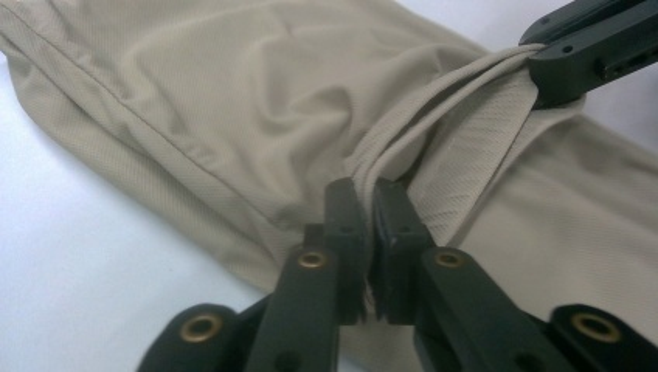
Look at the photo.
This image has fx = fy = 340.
Operator: depth check: the spot at pixel (114, 48) vs the spot at pixel (315, 183), which is farther
Robot: the spot at pixel (114, 48)
Operator: Does the spot at pixel (470, 37) appear deeper in the image than the spot at pixel (578, 268)? (yes/no)
Robot: yes
Operator: I want the one farther from the camera, the spot at pixel (326, 70) or the spot at pixel (179, 208).
Robot: the spot at pixel (326, 70)
Operator: Can you estimate how far the spot at pixel (523, 223) is from the spot at pixel (470, 37)?
Robot: 133 mm
Operator: Judge whether the spot at pixel (523, 223) lies more than 200 mm away from the camera. (yes/no)
Robot: no
